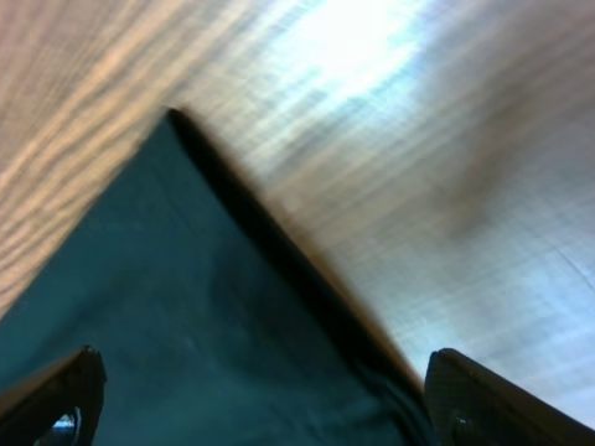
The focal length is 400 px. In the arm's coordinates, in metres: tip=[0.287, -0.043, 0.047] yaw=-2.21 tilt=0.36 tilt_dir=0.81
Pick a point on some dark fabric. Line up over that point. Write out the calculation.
Dark fabric: pixel (159, 289)
Where the gripper would land: (320, 261)
Gap right in the picture ≈ -0.072 m
Gap up in the picture ≈ -0.029 m
Picture right, in the arm's axes = (cos(yaw), sin(yaw)) = (cos(-2.21), sin(-2.21)) = (-0.597, -0.803)
Picture up, in the arm's axes = (-sin(yaw), cos(yaw)) = (0.803, -0.597)
Move = gap right * picture right + gap up * picture up = -0.072 * (-0.597, -0.803) + (-0.029) * (0.803, -0.597) = (0.020, 0.075) m
Target = tip + move = (0.287, -0.043) + (0.020, 0.075) = (0.307, 0.032) m
Length of the move = sqrt(0.020^2 + 0.075^2) = 0.078 m
Lined up before the move (within 0.02 m)? 0.078 >= 0.02, so no
